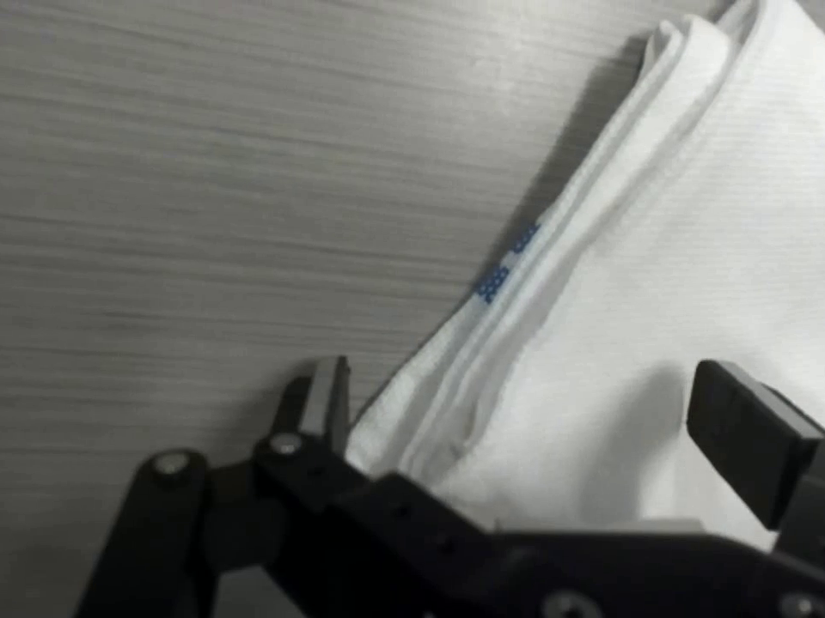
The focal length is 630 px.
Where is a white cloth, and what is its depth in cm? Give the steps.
Position in the image: (735, 241)
Endpoints: (647, 52), (647, 517)
Size in pixels = 517 - 52 = 465 px
Physical size ≈ 12.2 cm
Depth = focal length × physical size / size in pixels = 630 × 12.2 / 465 = 16.5 cm
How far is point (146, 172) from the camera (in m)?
0.138
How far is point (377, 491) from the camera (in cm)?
9.5
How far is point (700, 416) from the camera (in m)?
0.157
